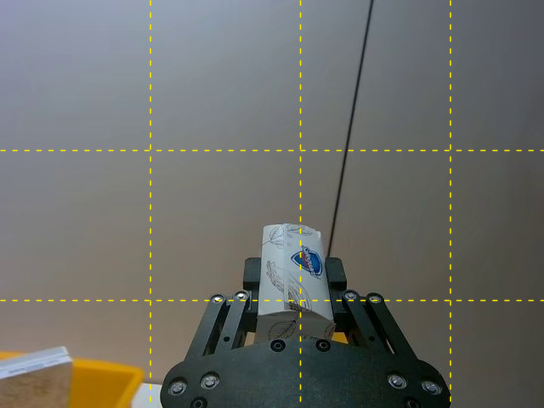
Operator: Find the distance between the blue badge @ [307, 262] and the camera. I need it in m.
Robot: 0.162
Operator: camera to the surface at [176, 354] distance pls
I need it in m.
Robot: 0.473
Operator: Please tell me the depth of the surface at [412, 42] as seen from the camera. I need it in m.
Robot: 0.456
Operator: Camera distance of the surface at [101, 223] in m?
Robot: 0.447
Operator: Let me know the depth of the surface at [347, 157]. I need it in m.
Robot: 0.464
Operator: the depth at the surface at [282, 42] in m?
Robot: 0.444
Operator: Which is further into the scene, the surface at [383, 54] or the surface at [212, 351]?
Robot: surface at [383, 54]
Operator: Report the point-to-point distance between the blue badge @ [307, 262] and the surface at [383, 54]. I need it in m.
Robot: 0.398
